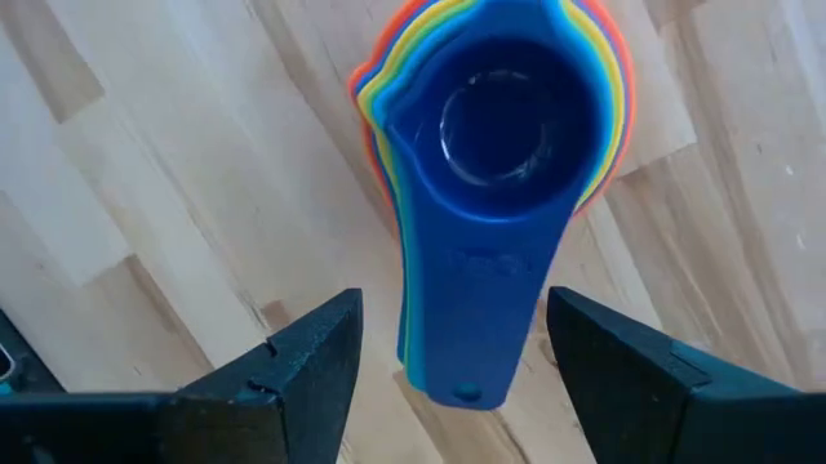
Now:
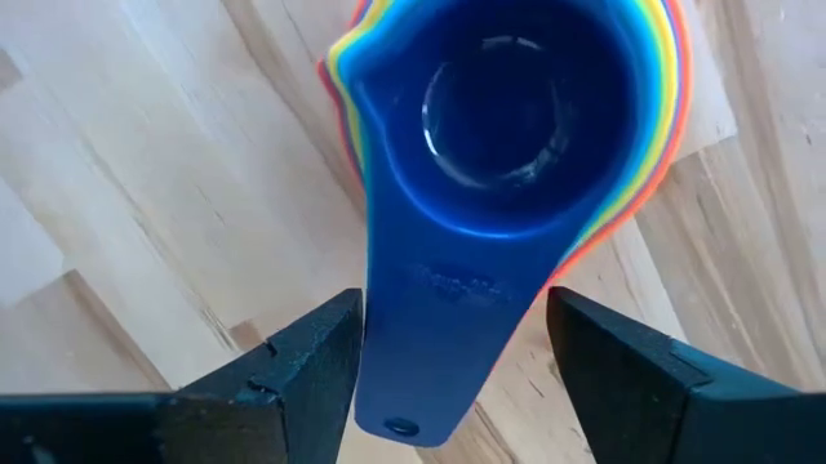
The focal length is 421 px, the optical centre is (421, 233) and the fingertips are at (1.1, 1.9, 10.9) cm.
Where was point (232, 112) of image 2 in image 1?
[273, 122]
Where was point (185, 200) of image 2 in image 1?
[230, 196]
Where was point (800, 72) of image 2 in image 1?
[747, 92]
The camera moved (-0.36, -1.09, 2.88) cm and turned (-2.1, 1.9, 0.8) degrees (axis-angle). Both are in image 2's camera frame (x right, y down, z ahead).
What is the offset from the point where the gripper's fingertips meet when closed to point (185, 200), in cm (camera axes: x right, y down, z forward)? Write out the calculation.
Same point in image 1: (230, 196)
Lens distortion: small
With the camera's turn undone = (230, 196) rotated by (2.1, -1.9, -0.8) degrees = (212, 183)
Disparity in x = 212 − 185 = 27 px
Pixels from centre = 212 − 421 = -209 px
Depth = (focal length × move right − pixels from centre × move ahead) ÷ disparity = (421 × (-0.36) − (-209) × 2.88) ÷ 27 = (-151.56 − (-601.92)) ÷ 27 = 450.36 ÷ 27 = 16.7 cm
Right of the camera = (x − centre x) × depth ÷ focal length = (185 − 421) × 16.7 ÷ 421 = -9.4 cm
Down from the camera = (y − centre y) × depth ÷ focal length = (200 − 233) × 16.7 ÷ 421 = -1.3 cm
From the fingertips = (right, down, depth) − fingertips = (-9.4, -1.3, 16.7) − (1.1, 1.9, 10.9) = (-10.5, -3.2, 5.8) cm
If I closed now, would that point be between the fingertips? no
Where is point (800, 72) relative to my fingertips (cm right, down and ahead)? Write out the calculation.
Same point in image 1: (747, 92)
Lens distortion: small
With the camera's turn undone = (747, 92) rotated by (2.1, -1.9, -0.8) degrees = (727, 74)
Disparity in x = 727 − 800 = -73 px
Pixels from centre = 727 − 421 = 306 px
Depth = (focal length × move right − pixels from centre × move ahead) ÷ disparity = (421 × (-0.36) − 306 × 2.88) ÷ (-73) = (-151.56 − 881.28) ÷ (-73) = -1032.84 ÷ (-73) = 14.1 cm
Right of the camera ≈ 12.9 cm
Down from the camera ≈ -5.5 cm
From the fingertips = (right, down, depth) − fingertips = (12.9, -5.5, 14.1) − (1.1, 1.9, 10.9) = (11.8, -7.4, 3.2) cm
If I closed now, would that point be between the fingertips? no
